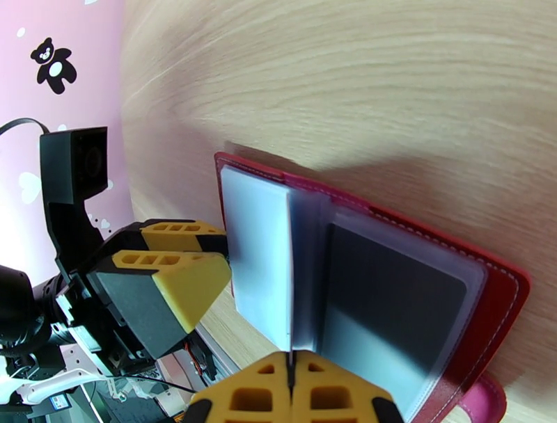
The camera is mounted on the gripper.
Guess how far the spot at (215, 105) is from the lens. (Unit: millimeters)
Depth: 162 mm.

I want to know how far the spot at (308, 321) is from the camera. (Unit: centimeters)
Maybe 12.3 cm.

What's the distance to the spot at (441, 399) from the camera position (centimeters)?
About 7.8 cm from the camera.

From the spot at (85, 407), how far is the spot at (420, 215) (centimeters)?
Around 346.0 cm.

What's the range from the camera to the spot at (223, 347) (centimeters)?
Around 28.2 cm.

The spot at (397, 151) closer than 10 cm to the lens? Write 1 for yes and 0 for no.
1

